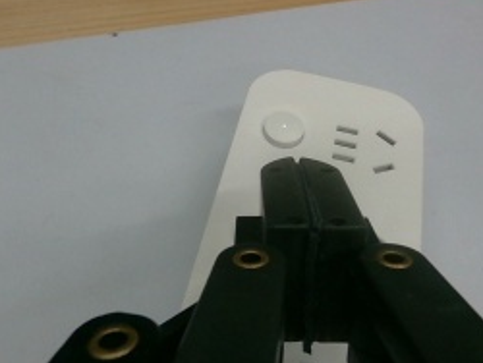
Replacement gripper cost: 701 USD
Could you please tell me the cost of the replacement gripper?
701 USD
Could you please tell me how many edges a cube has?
12 edges
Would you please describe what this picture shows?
A black gripper is positioned over a white power strip with a round button and socket slots, lying on a pale bluish-grey surface with a wood-coloured area beyond it.
In this picture, how far from the camera is the strip located at 379,126?
15.4 centimetres.
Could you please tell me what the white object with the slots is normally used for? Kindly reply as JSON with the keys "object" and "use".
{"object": "power strip", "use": "supplying electricity to plugged-in devices"}
How much jaw opening does the round button located at 284,128 require?
1.4 centimetres.
